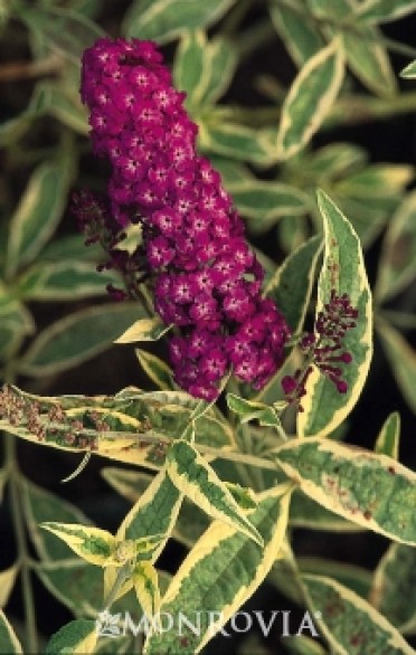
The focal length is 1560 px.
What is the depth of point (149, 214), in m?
0.472
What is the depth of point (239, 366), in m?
0.482
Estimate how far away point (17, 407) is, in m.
0.455
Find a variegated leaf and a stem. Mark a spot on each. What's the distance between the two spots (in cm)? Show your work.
Variegated leaf: pixel (356, 339), depth ≈ 51.3 cm
Stem: pixel (117, 585), depth ≈ 47.8 cm
Offset in the image plane ≈ 10.7 cm
Depth offset = 51.3 - 47.8 = 3.5 cm
Total distance = sqrt(offset in the image plane^2 + depth offset^2) = sqrt(10.7^2 + 3.5^2) = 11.3 cm
